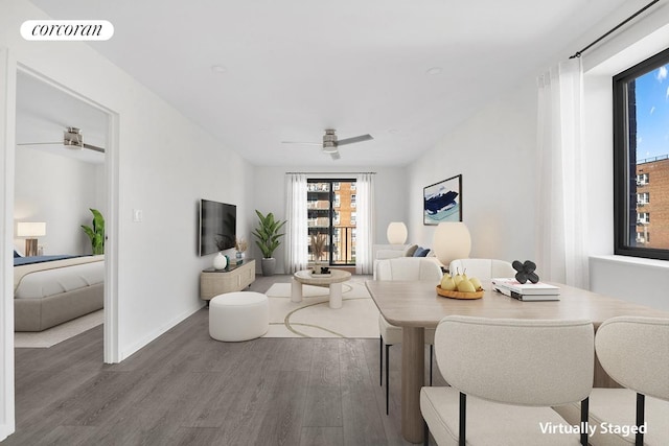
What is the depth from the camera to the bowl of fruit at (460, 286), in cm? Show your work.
Opposite edges: (435, 289), (483, 289)
Actual span across the view ≈ 25.6 cm
Span in the image = 483 − 435 = 48 px
Focal length ≈ 310 px
Distance = focal length × actual span / span in the image = 310 × 25.6 / 48 = 165.3 cm
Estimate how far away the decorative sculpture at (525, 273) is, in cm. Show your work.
Opposite edges: (511, 266), (536, 266)
Actual span across the view ≈ 13.9 cm
Span in the image = 536 − 511 = 25 px
Distance = focal length × actual span / span in the image = 310 × 13.9 / 25 = 172.4 cm
